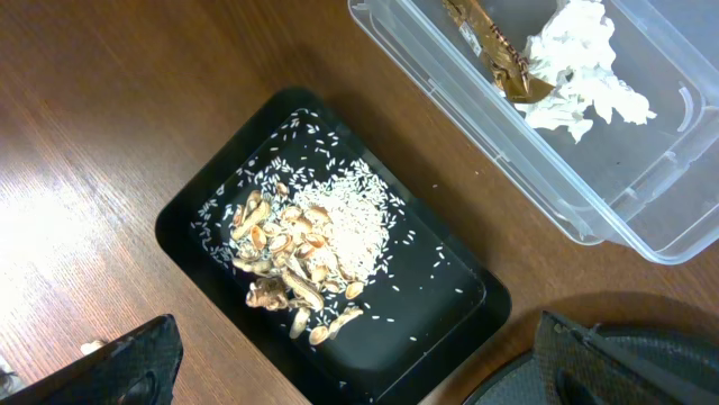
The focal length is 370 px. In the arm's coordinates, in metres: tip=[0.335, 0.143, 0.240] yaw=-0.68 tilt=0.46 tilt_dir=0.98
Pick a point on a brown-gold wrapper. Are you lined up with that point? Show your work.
Brown-gold wrapper: at (493, 51)
Where the gripper would land: (371, 242)
Offset right in the image ≈ 0.099 m
Offset up in the image ≈ 0.161 m
Image right, in the arm's axes = (cos(yaw), sin(yaw)) = (cos(-0.68), sin(-0.68)) = (0.778, -0.629)
Image up, in the arm's axes = (-sin(yaw), cos(yaw)) = (0.629, 0.778)
Move = offset right × image right + offset up × image up = 0.099 × (0.778, -0.629) + 0.161 × (0.629, 0.778) = (0.178, 0.063) m
Goal = tip + move = (0.335, 0.143) + (0.178, 0.063) = (0.513, 0.206) m
Distance to move = √(0.178² + 0.063²) = 0.189 m
Lined up (within 0.02 m)? 0.189 ≥ 0.02, so no
